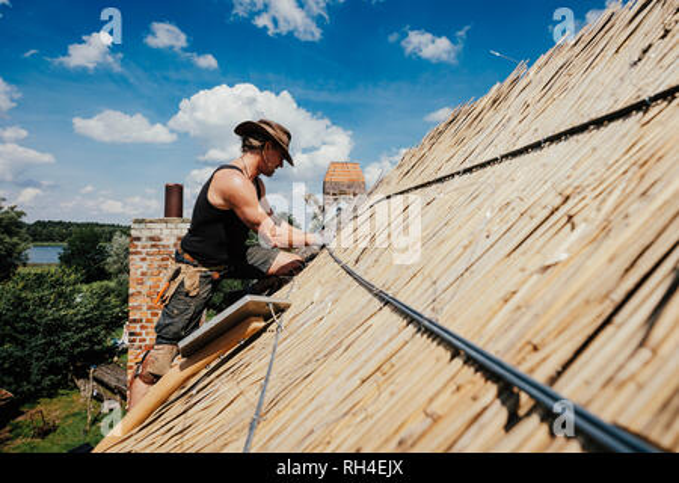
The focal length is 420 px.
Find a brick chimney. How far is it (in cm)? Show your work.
Pixel: (150, 273)
Opposite edges: (129, 385), (169, 184)
Apparent size = sqrt((169 - 129)^2 + (385 - 184)^2) = 205 px
Real size ≈ 186.2 cm
Depth = focal length * real size / apparent size = 420 * 186.2 / 205 = 381.5 cm
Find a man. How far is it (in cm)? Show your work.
Pixel: (224, 243)
Opposite edges: (130, 406), (287, 132)
Apparent size = sqrt((287 - 130)^2 + (406 - 132)^2) = 316 px
Real size ≈ 166.4 cm
Depth = focal length * real size / apparent size = 420 * 166.4 / 316 = 221.2 cm
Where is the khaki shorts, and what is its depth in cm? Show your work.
Pixel: (202, 293)
Opposite edges: (156, 334), (270, 248)
Apparent size = sqrt((270 - 156)^2 + (334 - 248)^2) = 143 px
Real size ≈ 73.9 cm
Depth = focal length * real size / apparent size = 420 * 73.9 / 143 = 217.0 cm
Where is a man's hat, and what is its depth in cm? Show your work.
Pixel: (269, 133)
Opposite edges: (242, 123), (288, 144)
Apparent size = sqrt((288 - 242)^2 + (144 - 123)^2) = 51 px
Real size ≈ 26.7 cm
Depth = focal length * real size / apparent size = 420 * 26.7 / 51 = 219.9 cm
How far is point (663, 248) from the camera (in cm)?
87.9
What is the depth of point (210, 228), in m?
2.206
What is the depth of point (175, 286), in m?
2.169
